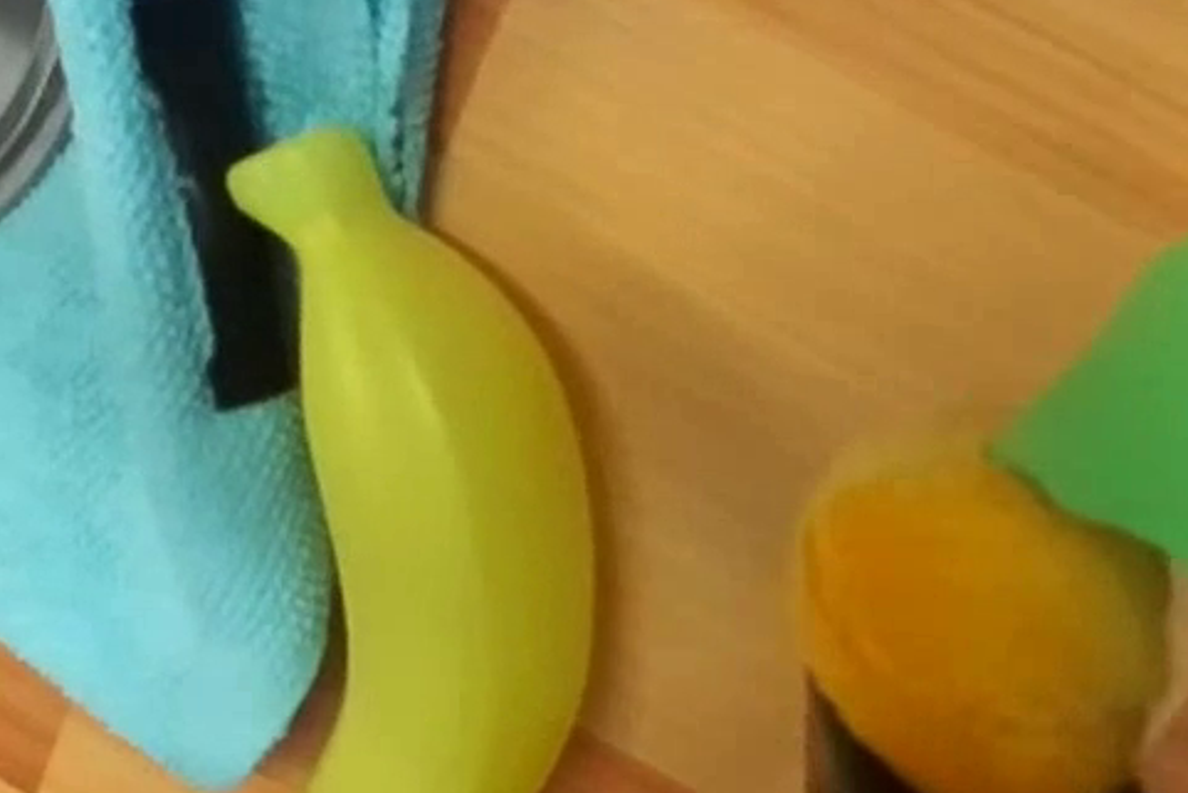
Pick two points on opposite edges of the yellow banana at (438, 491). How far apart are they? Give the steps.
Real span ≈ 3.1 cm
Opposite edges: (321, 506), (584, 474)
Apparent span = √((584 − 321)² + (506 − 474)²) = 265 px
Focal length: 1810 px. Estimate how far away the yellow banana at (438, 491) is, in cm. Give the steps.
Depth = focal length × real span ÷ apparent span = 1810 × 3.1 ÷ 265 = 21.2 cm
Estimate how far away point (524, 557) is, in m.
0.212
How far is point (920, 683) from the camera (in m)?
0.138
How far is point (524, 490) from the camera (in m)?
0.210
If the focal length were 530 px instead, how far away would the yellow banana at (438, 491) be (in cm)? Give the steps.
Depth = focal length × real span ÷ apparent span = 530 × 3.1 ÷ 265 = 6.2 cm
